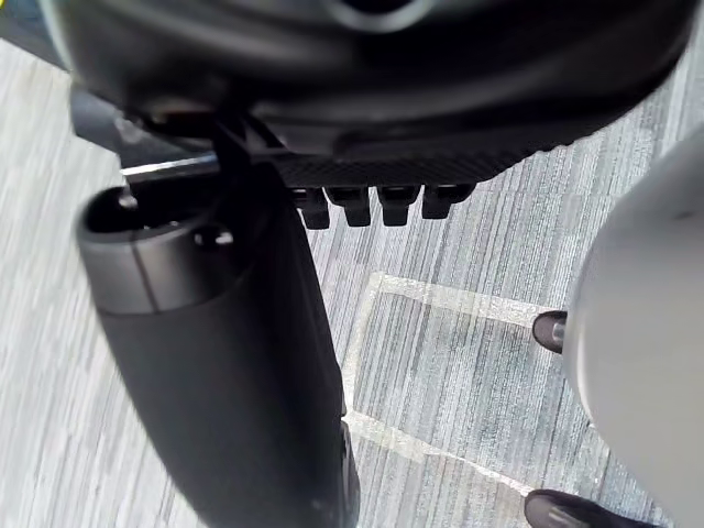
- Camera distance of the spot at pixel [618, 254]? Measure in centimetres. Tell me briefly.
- About 17.7cm from the camera.
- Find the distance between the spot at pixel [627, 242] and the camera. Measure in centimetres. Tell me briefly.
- I'd say 17.4cm.
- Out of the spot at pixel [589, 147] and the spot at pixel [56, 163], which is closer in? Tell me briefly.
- Should be the spot at pixel [589, 147].
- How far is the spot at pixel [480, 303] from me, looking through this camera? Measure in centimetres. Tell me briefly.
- Close to 57.3cm.
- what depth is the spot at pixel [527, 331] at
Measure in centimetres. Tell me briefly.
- Approximately 53.5cm.
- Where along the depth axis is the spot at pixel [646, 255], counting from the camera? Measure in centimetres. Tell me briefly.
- Roughly 16.2cm from the viewpoint.
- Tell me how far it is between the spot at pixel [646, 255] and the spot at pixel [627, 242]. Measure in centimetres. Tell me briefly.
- Just about 1.4cm.
